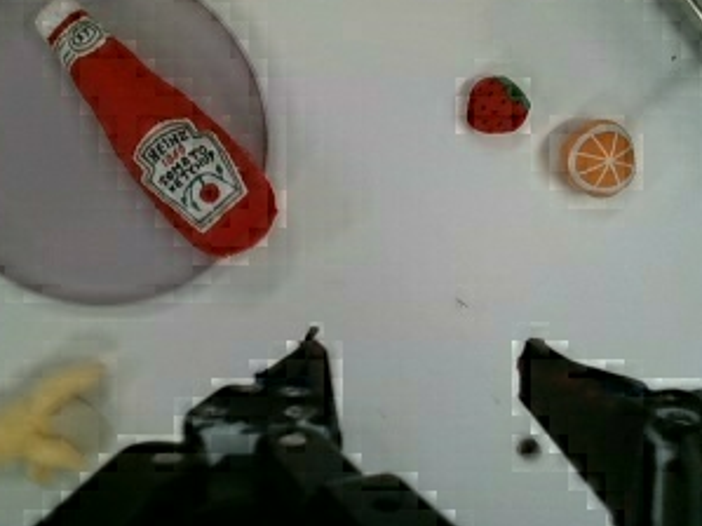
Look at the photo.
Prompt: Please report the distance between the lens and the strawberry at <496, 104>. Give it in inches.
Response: 21.2 in

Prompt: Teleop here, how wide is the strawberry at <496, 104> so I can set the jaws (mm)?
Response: 45 mm

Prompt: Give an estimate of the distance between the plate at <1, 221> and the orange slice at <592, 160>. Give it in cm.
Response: 42.7 cm

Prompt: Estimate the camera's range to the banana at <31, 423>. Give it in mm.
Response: 518 mm

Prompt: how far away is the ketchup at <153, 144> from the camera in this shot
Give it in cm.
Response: 47.3 cm

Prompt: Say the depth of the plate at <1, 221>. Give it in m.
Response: 0.510 m

